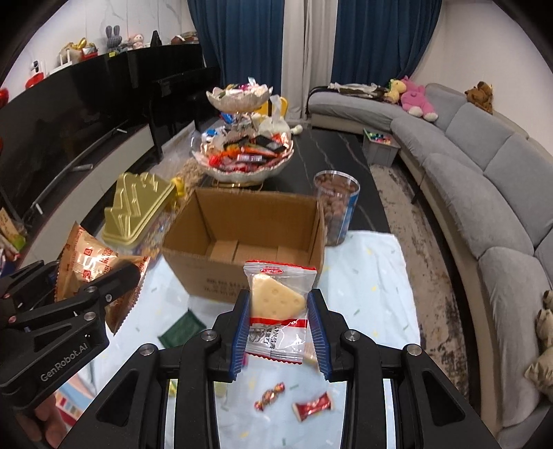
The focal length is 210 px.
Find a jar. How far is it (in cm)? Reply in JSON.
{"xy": [336, 207], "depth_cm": 39.8}
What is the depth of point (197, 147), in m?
0.610
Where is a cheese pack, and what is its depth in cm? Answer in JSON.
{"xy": [279, 304], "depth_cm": 11.3}
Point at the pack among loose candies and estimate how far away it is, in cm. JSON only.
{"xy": [269, 395], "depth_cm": 25.8}
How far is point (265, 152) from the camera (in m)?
0.527
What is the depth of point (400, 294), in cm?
38.5
